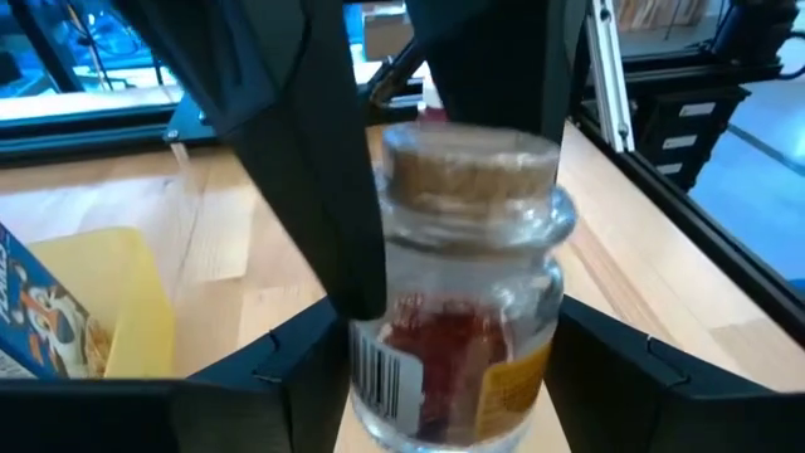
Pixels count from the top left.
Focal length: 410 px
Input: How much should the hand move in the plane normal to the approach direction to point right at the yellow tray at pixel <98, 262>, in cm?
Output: 18 centimeters left, then 4 centimeters down
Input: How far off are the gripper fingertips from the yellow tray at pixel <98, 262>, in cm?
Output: Approximately 22 centimeters
